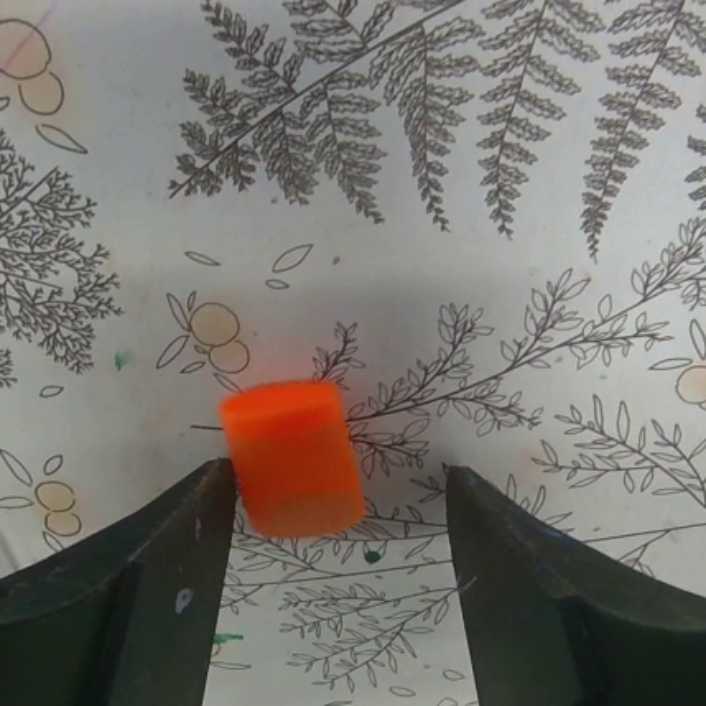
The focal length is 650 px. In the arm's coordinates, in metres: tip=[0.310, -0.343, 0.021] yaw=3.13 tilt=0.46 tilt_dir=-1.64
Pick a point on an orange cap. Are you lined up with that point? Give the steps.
Orange cap: at (285, 428)
Spot straight below the gripper: (338, 479)
Error right in the picture ≈ -0.011 m
Error up in the picture ≈ 0.017 m
Picture right, in the arm's axes = (cos(yaw), sin(yaw)) = (cos(3.13), sin(3.13)) = (-1.000, 0.012)
Picture up, in the arm's axes = (-sin(yaw), cos(yaw)) = (-0.012, -1.000)
Move = error right × picture right + error up × picture up = -0.011 × (-1.000, 0.012) + 0.017 × (-0.012, -1.000) = (0.011, -0.017) m
Goal = tip + move = (0.310, -0.343) + (0.011, -0.017) = (0.321, -0.360) m
Distance to move = √(0.011² + (-0.017)²) = 0.02025 m
Lined up (within 0.02 m)? 0.02025 ≥ 0.02, so no
